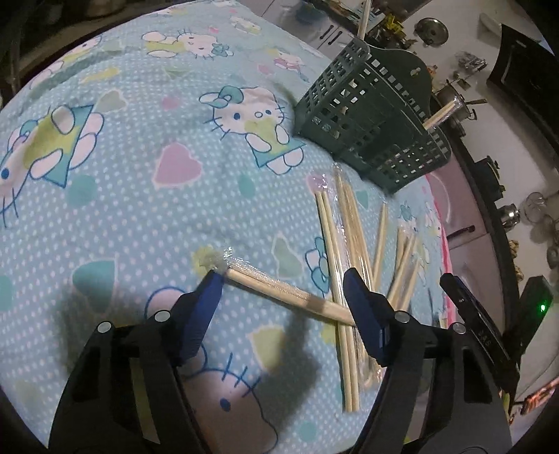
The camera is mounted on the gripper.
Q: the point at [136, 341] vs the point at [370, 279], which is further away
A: The point at [370, 279]
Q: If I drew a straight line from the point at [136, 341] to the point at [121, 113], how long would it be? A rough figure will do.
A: 0.15 m
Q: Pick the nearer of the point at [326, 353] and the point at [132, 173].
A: The point at [132, 173]
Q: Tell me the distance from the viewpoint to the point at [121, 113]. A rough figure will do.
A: 0.11 m
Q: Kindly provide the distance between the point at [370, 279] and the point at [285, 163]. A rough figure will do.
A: 0.13 m
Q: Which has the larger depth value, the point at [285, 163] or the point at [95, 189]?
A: The point at [285, 163]
